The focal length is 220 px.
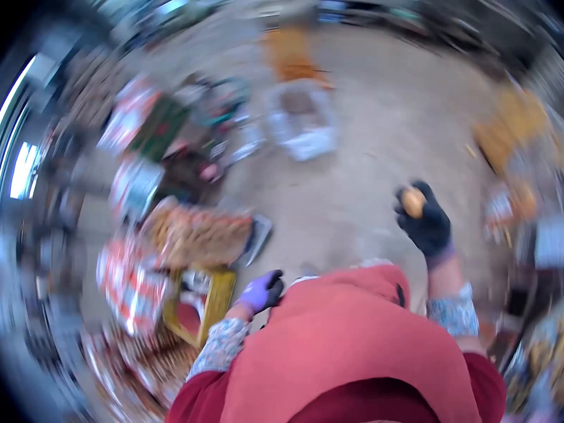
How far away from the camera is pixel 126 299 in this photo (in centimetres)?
93.8

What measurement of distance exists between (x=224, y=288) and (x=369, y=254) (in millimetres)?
908

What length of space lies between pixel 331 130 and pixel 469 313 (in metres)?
1.144

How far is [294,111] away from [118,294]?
1.511 meters

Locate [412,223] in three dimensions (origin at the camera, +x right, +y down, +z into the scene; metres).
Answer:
(0.223, 0.019, 0.322)

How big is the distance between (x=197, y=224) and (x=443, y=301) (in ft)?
2.776

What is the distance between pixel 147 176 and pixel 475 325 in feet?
4.397

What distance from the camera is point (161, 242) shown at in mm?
859

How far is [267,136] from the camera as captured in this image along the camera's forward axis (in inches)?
54.58

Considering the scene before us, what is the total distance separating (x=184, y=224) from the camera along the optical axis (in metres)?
0.778

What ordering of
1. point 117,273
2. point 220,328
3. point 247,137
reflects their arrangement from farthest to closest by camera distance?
point 247,137
point 117,273
point 220,328

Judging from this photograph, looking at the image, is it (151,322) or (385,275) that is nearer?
(385,275)

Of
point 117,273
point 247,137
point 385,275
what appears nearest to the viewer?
point 385,275

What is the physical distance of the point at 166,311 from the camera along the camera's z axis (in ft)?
3.871

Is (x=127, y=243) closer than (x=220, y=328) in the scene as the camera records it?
No

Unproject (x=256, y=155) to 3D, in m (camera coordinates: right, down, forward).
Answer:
(-0.179, -0.394, 1.484)

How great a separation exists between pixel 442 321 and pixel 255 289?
381 millimetres

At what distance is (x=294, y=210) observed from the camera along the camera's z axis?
4.431 feet

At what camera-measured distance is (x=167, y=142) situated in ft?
3.499

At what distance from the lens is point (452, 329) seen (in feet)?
0.756

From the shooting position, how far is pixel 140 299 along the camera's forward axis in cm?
95.7

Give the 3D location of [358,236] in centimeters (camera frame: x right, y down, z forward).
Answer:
(44.6, 14.6, 120.7)

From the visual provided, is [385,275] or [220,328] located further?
[385,275]
